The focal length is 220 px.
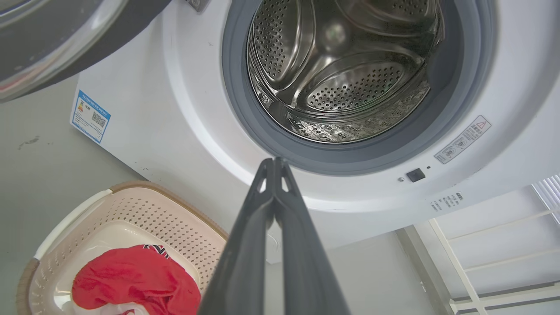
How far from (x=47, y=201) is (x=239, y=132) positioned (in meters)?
0.38

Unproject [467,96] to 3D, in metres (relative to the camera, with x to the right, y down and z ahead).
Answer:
(0.244, -0.071, 0.272)

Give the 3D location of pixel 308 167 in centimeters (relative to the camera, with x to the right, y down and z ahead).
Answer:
(5.4, 2.8, 39.4)

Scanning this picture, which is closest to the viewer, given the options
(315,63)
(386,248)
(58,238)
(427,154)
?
(58,238)

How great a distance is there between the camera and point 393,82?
2.130 feet

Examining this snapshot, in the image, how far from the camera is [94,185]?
17.38 inches

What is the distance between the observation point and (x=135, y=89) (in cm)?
35.2

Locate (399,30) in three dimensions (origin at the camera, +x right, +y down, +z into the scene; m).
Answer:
(0.318, -0.318, 0.558)

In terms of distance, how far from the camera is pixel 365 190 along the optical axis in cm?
40.2

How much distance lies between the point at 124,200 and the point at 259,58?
52.3cm

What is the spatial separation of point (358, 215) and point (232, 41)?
36.8 cm

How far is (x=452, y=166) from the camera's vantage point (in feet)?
1.09

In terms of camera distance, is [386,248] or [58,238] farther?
[386,248]

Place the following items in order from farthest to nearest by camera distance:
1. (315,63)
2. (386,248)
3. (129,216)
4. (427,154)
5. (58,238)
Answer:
(386,248) → (315,63) → (129,216) → (427,154) → (58,238)

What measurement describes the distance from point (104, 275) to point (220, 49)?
388 millimetres

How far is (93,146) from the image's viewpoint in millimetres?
474

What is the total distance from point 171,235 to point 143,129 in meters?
0.23

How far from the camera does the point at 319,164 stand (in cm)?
38.8

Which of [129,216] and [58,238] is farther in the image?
[129,216]

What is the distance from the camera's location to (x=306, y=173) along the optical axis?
0.41 m

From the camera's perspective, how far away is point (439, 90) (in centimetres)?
30.9

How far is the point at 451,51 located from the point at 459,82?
0.04 m

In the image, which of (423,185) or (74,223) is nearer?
(74,223)
